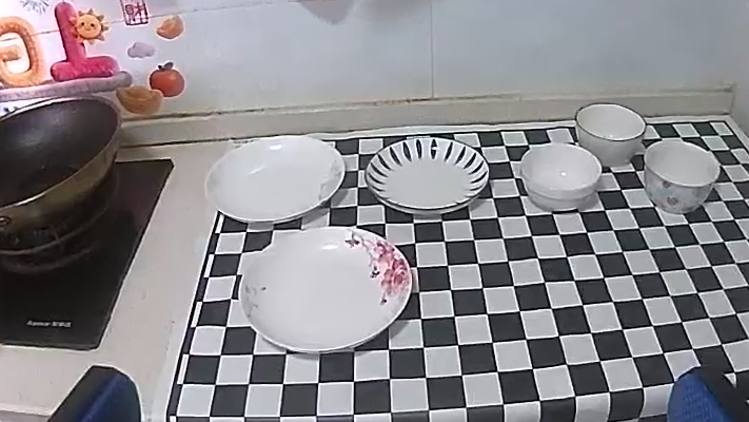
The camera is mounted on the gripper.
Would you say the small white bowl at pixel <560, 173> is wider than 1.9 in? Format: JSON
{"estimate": true}
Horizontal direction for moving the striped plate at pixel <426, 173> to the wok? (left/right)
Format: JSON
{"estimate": "left"}
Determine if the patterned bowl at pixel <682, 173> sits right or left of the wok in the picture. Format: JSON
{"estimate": "right"}
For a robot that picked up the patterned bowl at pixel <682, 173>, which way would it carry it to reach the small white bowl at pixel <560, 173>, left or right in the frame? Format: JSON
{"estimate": "left"}
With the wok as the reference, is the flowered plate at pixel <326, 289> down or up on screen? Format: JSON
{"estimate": "down"}
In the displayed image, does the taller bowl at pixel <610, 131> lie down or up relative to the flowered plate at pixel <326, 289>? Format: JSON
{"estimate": "up"}
